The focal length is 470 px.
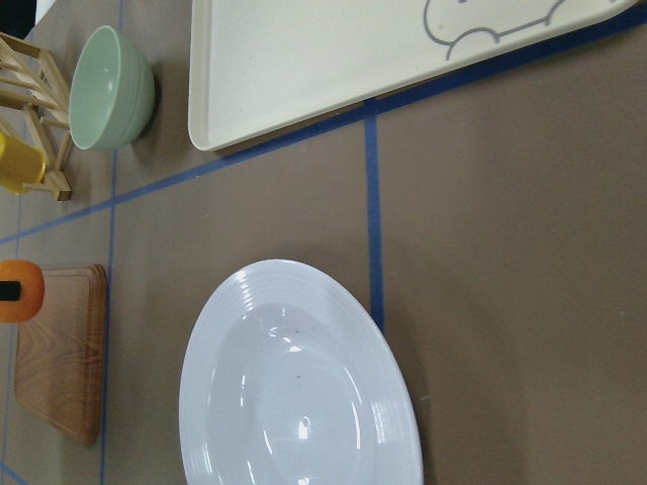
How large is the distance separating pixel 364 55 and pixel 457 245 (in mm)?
148

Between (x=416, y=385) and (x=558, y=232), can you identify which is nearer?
(x=558, y=232)

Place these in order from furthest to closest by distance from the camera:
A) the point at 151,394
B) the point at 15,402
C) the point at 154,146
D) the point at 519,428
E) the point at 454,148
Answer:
1. the point at 15,402
2. the point at 154,146
3. the point at 151,394
4. the point at 454,148
5. the point at 519,428

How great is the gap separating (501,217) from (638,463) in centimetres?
12.5

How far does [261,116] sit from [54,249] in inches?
19.76

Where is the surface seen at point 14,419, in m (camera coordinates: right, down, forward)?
(-0.515, 0.299, 0.773)

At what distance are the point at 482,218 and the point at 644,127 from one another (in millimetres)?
83

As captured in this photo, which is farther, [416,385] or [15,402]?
[15,402]

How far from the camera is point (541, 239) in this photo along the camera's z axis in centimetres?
23.3

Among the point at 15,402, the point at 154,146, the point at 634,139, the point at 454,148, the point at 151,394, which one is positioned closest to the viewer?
the point at 634,139

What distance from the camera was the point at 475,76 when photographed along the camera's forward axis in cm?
26.5

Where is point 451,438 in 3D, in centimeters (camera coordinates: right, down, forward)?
(7.0, 10.8, 25.5)

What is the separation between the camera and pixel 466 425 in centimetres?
25.0

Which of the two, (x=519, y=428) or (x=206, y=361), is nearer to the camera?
(x=519, y=428)

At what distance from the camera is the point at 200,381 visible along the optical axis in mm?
368

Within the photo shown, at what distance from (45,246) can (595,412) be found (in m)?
0.780

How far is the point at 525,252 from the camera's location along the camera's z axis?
0.238 m

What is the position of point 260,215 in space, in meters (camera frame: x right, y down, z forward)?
(-0.052, -0.021, 0.384)

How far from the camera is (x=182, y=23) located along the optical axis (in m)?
0.502

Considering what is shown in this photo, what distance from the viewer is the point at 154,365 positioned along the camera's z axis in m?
0.480

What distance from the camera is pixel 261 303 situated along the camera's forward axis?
0.329 m

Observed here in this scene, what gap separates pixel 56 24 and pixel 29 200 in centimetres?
31.0

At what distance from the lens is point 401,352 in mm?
281
